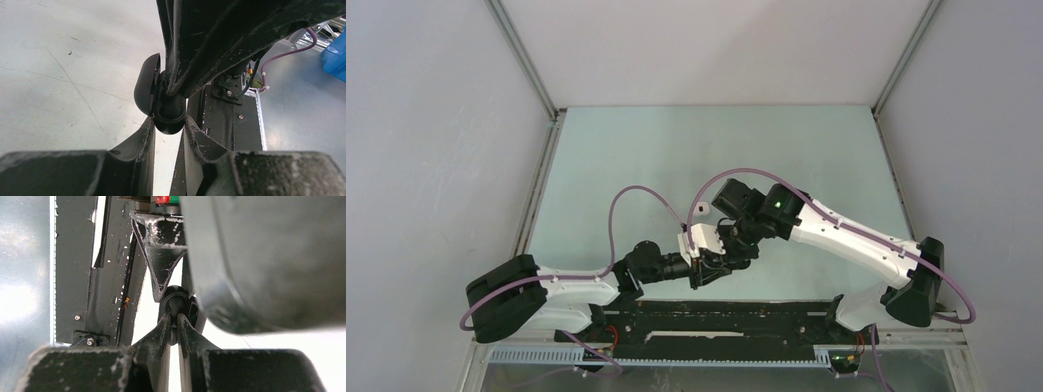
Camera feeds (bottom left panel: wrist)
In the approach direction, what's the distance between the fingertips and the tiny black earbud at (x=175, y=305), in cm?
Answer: approximately 0.8 cm
